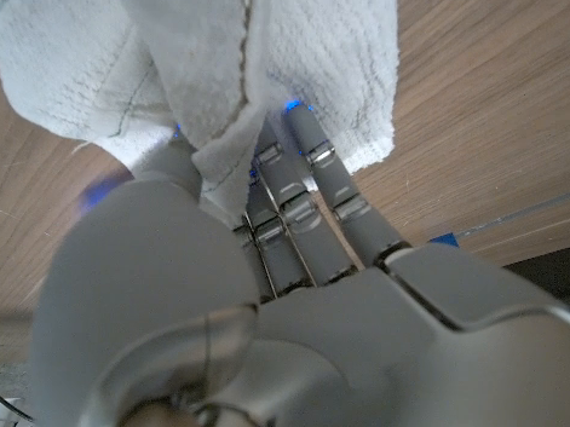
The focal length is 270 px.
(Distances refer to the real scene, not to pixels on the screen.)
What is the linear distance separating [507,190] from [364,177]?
0.563 ft

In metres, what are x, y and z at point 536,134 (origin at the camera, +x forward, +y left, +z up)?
(0.221, -0.185, 0.053)

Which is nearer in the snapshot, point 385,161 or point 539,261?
point 385,161

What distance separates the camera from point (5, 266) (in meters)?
0.212

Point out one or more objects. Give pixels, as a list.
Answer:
- cloth (229, 67)

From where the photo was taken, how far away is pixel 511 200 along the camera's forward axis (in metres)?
0.308

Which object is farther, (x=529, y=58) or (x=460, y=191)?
(x=460, y=191)

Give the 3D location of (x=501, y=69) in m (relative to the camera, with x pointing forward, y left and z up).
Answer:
(0.162, -0.117, 0.072)

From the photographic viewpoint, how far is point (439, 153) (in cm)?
21.4

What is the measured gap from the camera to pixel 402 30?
0.128 m

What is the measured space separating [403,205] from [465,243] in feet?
0.637

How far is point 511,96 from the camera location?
7.11 inches

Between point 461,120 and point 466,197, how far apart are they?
0.404 ft

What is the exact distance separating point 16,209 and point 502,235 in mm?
534

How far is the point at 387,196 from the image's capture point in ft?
0.827

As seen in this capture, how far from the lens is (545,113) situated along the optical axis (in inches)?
7.96

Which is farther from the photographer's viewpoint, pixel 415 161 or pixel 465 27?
pixel 415 161

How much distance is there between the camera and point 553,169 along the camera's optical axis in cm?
27.1
